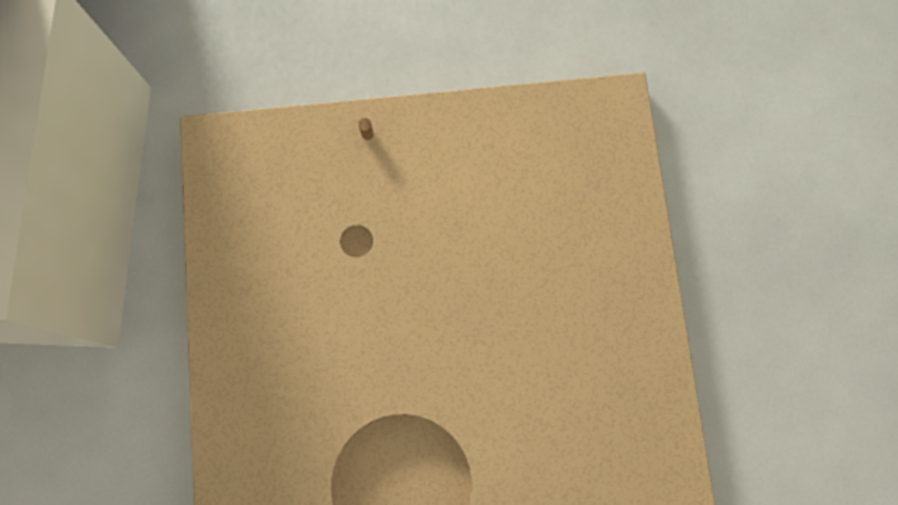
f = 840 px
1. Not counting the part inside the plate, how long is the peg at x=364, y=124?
9 mm
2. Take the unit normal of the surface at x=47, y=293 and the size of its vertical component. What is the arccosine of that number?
90°
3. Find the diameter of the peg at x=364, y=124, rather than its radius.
4 mm
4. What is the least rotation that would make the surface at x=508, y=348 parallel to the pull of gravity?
90°
